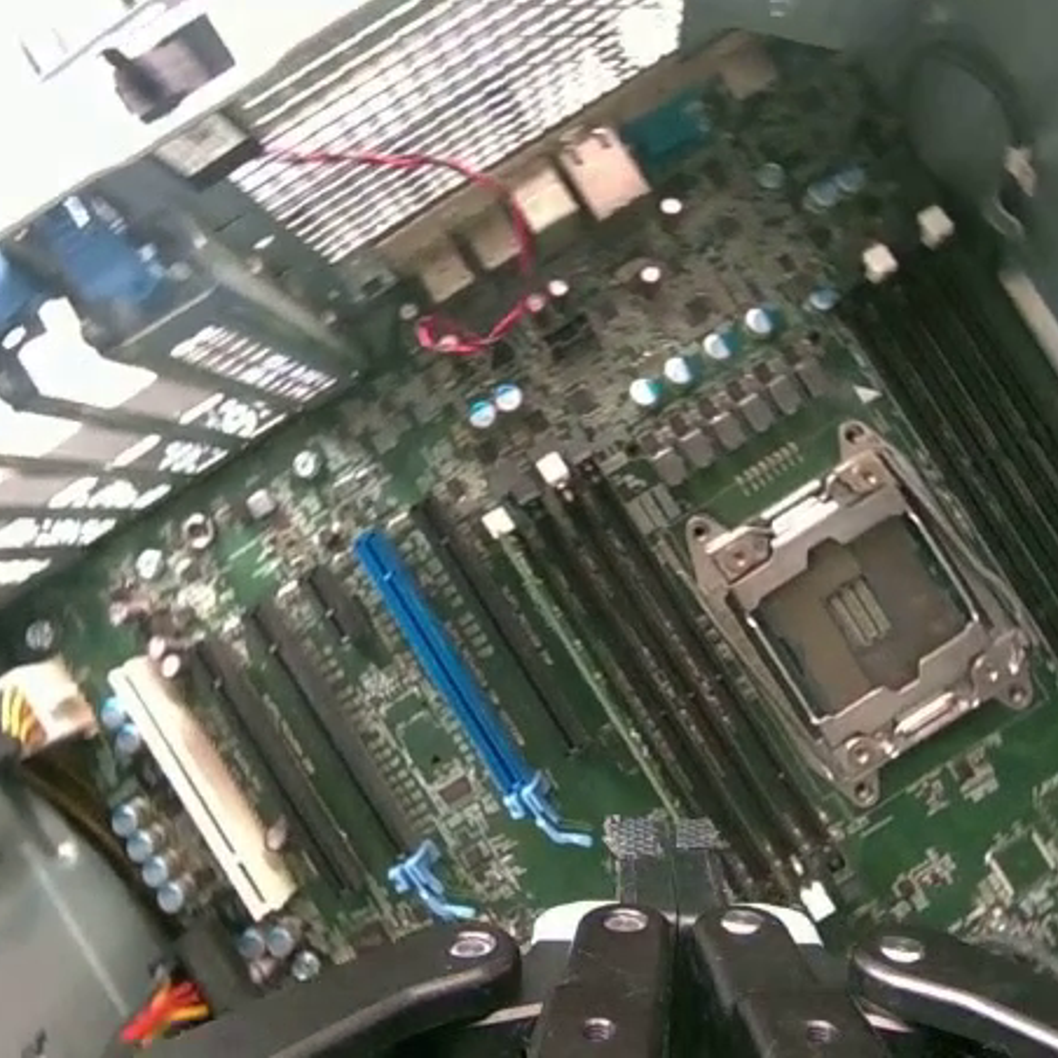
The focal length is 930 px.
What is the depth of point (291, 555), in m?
0.291
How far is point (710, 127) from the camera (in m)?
0.290
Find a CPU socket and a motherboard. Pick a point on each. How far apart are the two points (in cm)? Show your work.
CPU socket: at (878, 623), depth: about 28.5 cm
Motherboard: at (757, 560), depth: about 28.4 cm
Gap across the image: about 4.3 cm
Depth gap = 28.5 - 28.4 = 0.1 cm
Straight-line distance = sqrt(gap across the image^2 + depth gap^2) = sqrt(4.3^2 + 0.1^2) = 4.3 cm
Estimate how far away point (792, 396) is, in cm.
28.2
